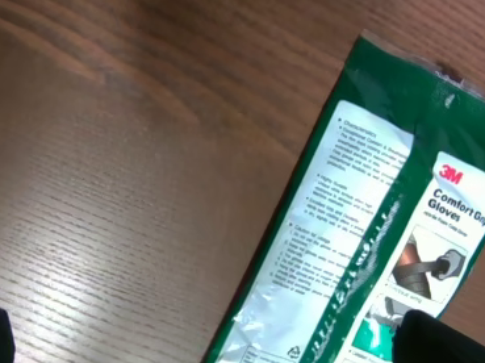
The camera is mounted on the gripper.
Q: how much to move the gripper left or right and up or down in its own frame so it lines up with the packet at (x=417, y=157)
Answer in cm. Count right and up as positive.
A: (13.2, -2.8)
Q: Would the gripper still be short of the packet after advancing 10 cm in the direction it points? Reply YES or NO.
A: YES.
